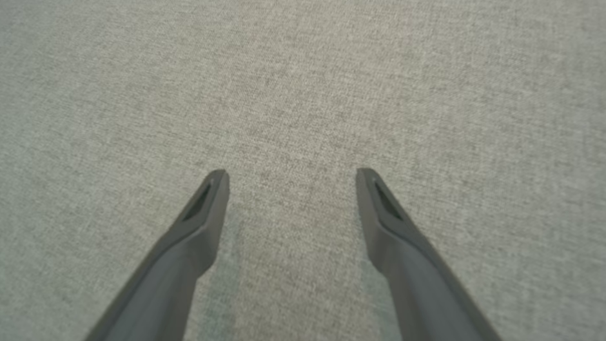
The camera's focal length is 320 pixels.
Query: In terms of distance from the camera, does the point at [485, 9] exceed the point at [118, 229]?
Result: yes
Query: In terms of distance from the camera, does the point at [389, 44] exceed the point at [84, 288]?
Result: yes
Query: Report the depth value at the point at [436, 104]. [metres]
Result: 0.127 meters
